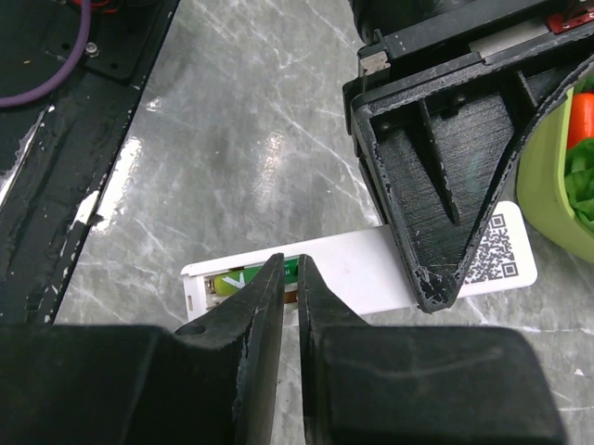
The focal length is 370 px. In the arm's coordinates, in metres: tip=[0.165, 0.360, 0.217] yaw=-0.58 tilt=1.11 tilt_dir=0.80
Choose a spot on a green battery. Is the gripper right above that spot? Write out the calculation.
Green battery: at (227, 283)
Going straight down, the gripper lands at: (220, 280)
Gap right in the picture ≈ -0.022 m
Gap up in the picture ≈ -0.007 m
Picture right, in the arm's axes = (cos(yaw), sin(yaw)) = (cos(-0.58), sin(-0.58)) = (0.836, -0.548)
Picture up, in the arm's axes = (-sin(yaw), cos(yaw)) = (0.548, 0.836)
Move = gap right × picture right + gap up × picture up = -0.022 × (0.836, -0.548) + (-0.007) × (0.548, 0.836) = (-0.022, 0.006) m
Target = tip + move = (0.165, 0.360) + (-0.022, 0.006) = (0.143, 0.366) m
Length of the move = √((-0.022)² + 0.006²) = 0.023 m
Lined up (within 0.02 m)? 0.023 ≥ 0.02, so no
